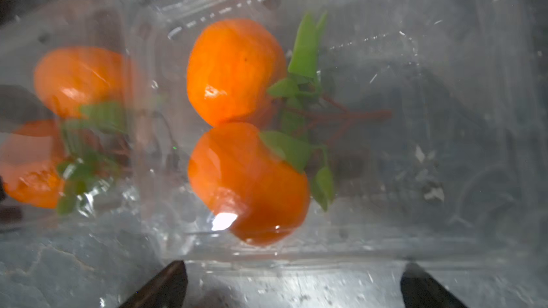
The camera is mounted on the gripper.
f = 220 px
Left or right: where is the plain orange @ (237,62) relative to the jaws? Confirmed: left.
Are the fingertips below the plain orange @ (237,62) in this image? Yes.
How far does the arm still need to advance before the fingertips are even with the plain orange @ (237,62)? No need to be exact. About 0.07 meters.
